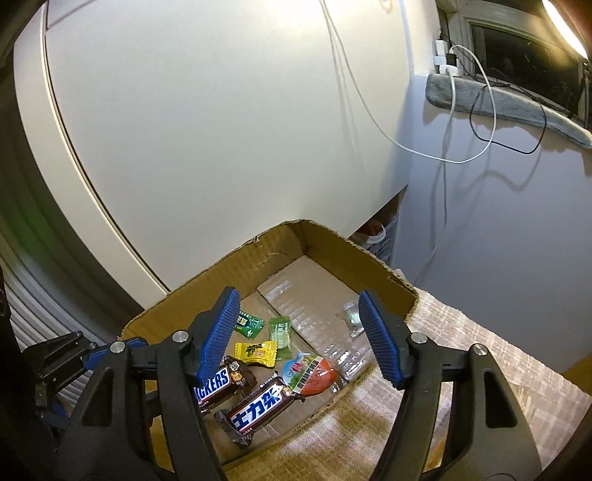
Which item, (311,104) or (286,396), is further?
(311,104)

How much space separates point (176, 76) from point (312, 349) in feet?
0.983

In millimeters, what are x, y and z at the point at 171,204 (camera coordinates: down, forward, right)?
(-31, 219, -137)

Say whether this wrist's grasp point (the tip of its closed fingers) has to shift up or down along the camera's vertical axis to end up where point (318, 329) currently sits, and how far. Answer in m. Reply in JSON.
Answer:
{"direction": "down", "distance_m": 0.060}

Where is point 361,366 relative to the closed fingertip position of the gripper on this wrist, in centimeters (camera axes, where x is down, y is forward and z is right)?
(8.4, 4.7, 5.7)

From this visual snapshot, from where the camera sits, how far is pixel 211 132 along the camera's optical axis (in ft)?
0.704

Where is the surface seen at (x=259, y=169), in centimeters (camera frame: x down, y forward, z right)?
(-8.1, 27.7, -4.8)

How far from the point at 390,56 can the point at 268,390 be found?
561 mm

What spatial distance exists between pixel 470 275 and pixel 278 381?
681mm

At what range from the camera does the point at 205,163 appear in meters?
0.226

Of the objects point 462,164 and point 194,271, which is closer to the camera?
point 194,271

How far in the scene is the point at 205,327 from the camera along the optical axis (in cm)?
8.1

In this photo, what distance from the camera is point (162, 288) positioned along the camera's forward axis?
247 mm

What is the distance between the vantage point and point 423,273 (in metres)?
0.730

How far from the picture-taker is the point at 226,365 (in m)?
0.182

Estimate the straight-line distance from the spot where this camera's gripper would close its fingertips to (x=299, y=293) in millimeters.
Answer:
124

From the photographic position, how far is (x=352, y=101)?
0.323 metres

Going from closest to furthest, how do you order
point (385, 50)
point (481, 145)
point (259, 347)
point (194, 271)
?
1. point (259, 347)
2. point (194, 271)
3. point (385, 50)
4. point (481, 145)

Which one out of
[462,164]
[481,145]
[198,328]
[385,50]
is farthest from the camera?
[462,164]

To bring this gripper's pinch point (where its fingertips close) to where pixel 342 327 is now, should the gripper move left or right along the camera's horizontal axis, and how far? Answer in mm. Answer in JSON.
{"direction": "right", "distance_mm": 44}

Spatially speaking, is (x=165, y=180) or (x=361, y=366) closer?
(x=361, y=366)

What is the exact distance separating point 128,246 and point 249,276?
0.146 metres

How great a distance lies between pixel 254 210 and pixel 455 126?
19.02 inches

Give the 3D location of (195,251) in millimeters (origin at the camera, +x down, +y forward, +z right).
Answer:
(22, 263, -127)

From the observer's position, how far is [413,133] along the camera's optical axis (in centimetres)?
49.5

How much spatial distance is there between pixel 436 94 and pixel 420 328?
48.2cm

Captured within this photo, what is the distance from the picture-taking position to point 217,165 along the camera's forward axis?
0.777 ft
